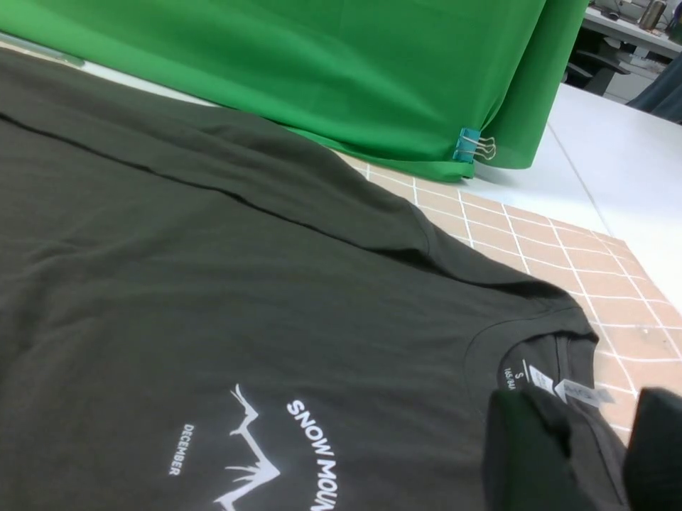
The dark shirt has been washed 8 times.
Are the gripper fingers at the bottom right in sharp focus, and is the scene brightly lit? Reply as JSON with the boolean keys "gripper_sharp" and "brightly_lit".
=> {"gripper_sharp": false, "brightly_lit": true}
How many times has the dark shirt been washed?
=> 8 times
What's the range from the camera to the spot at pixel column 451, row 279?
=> The spot at pixel column 451, row 279 sits about 49.3 centimeters away.
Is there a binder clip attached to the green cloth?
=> Yes, a blue one.
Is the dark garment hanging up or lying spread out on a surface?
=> It is lying spread out on a surface, with its upper edge folded over.
